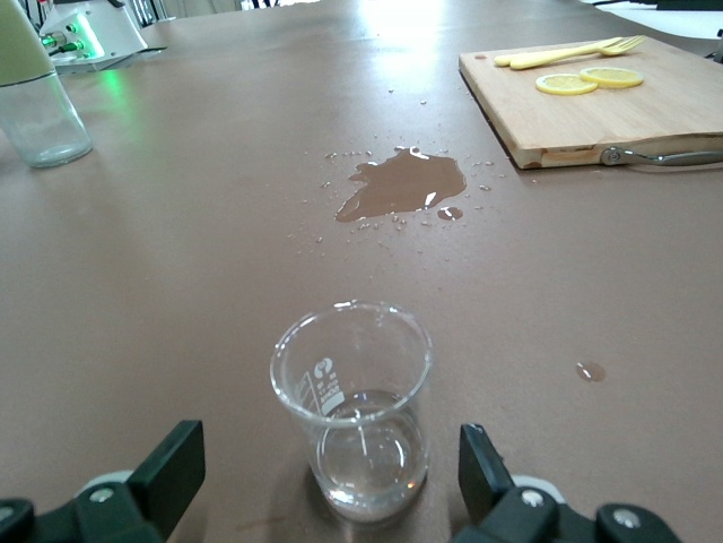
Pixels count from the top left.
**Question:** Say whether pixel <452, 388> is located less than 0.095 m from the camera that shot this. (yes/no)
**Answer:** no

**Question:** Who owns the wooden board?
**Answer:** I can't tell from the photo who owns the wooden board.

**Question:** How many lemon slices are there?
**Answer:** There are two lemon slices.

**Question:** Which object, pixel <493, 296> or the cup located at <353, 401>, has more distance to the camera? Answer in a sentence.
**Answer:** In terms of distance to the camera, between pixel <493, 296> and the cup located at <353, 401> the larger belongs to pixel <493, 296>.

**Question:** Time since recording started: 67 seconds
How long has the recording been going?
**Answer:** The recording has been going for 67 seconds.

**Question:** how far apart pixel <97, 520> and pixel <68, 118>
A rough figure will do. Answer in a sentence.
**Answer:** A straight line from pixel <97, 520> to pixel <68, 118> would be 0.51 m long.

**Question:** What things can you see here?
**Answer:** I can see a clear glass, spilled liquid, a wooden board with lemon slices and yellow utensils, part of a glass container with a pale green top, a white device with a green light, and black gripper fingers.

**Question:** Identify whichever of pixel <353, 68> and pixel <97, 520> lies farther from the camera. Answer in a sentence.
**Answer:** Of the two, pixel <353, 68> and pixel <97, 520>, the farther is pixel <353, 68>.

